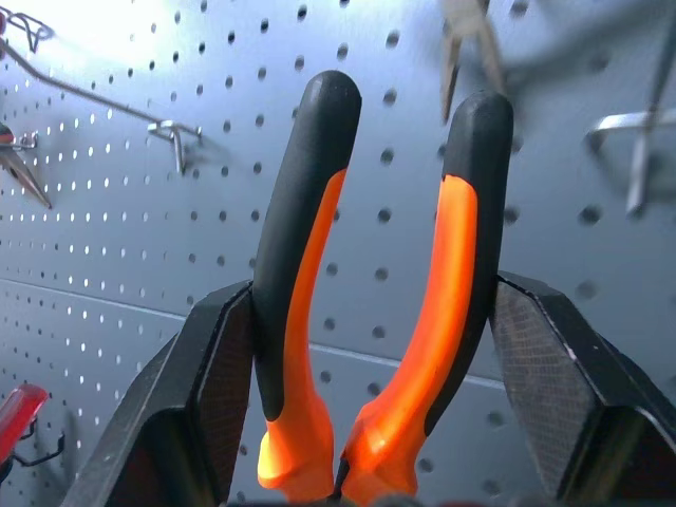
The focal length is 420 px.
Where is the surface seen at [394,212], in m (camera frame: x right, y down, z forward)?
(0.027, -0.019, 0.183)

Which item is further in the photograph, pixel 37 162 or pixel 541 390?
pixel 37 162

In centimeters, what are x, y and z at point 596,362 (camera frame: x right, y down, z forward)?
(4.1, 1.7, 6.4)

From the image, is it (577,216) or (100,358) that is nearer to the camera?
(577,216)

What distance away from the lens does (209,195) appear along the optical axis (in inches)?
9.63

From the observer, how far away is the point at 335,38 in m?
0.20

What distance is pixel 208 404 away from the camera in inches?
2.59

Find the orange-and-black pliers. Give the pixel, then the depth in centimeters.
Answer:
(448, 285), 8.6 centimeters

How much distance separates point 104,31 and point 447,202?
31.9cm

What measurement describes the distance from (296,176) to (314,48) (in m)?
0.15

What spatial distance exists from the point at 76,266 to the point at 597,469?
362mm

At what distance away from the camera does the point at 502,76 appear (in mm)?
160

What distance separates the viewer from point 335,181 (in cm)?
8.4

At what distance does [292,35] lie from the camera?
21.0 centimetres

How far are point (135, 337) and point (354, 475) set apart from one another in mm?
250

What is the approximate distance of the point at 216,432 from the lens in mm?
69

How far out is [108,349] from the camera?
1.014ft

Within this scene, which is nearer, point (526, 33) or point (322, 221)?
point (322, 221)
